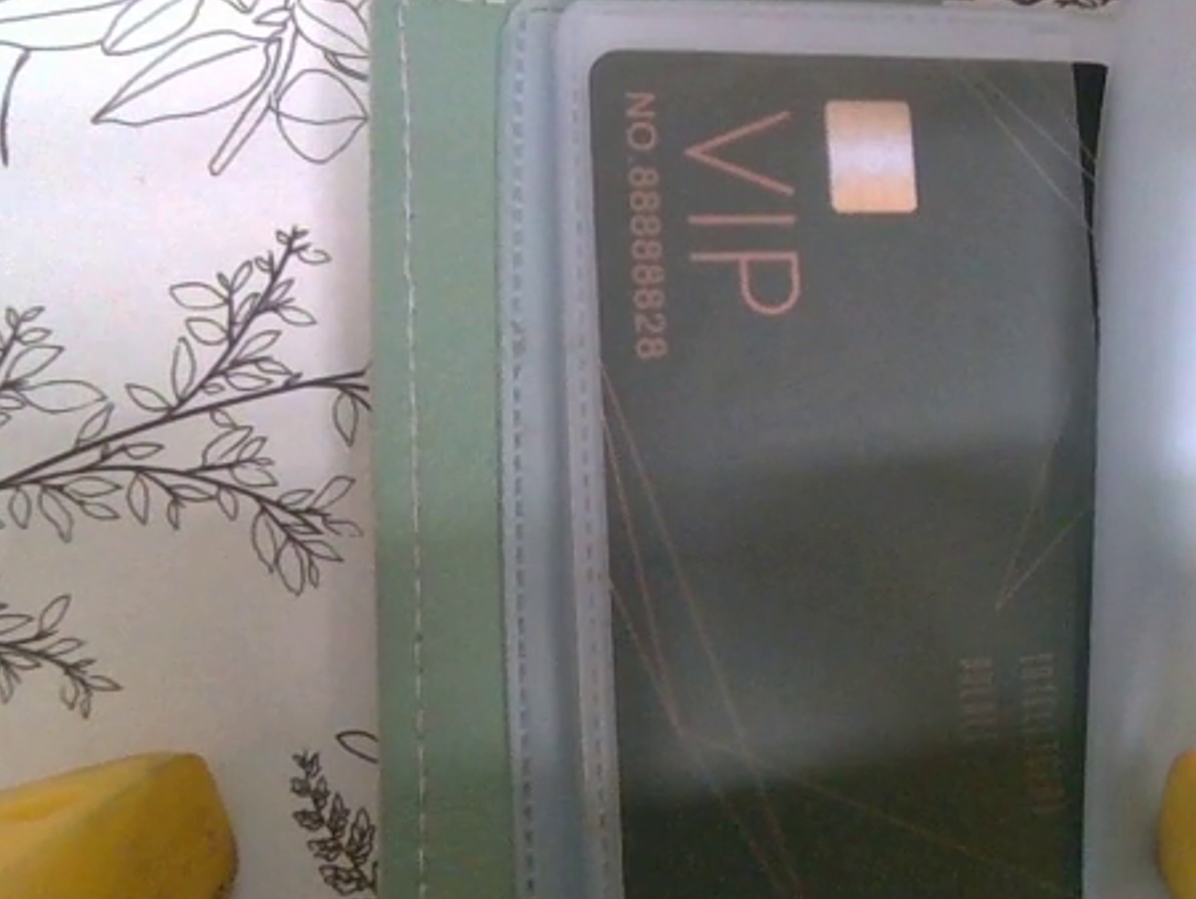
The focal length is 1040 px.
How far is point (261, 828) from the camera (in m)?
0.096
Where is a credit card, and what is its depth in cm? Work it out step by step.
Location: (846, 248)
Edge pixels: (609, 533), (1088, 533)
Span in pixels = 1088 − 609 = 479 px
Real span ≈ 4.5 cm
Distance = focal length × real span ÷ span in pixels = 1040 × 4.5 ÷ 479 = 9.8 cm
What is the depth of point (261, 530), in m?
0.099
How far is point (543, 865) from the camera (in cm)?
9.0
